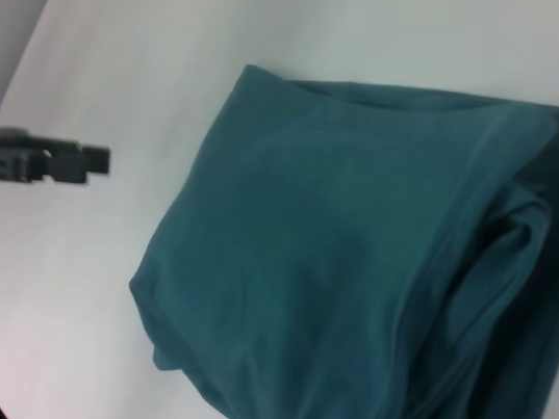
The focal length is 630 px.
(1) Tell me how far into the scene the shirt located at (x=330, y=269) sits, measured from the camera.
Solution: About 11.7 inches.
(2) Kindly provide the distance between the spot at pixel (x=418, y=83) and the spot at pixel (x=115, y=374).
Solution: About 12.0 inches.
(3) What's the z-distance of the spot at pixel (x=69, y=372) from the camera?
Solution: About 20.5 inches.
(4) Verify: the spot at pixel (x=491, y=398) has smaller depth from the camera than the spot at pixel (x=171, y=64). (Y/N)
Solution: Y.
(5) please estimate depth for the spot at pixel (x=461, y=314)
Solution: About 10.2 inches.
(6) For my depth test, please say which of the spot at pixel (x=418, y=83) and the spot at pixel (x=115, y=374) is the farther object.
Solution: The spot at pixel (x=115, y=374).
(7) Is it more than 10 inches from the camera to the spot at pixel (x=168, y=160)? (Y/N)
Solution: Y.
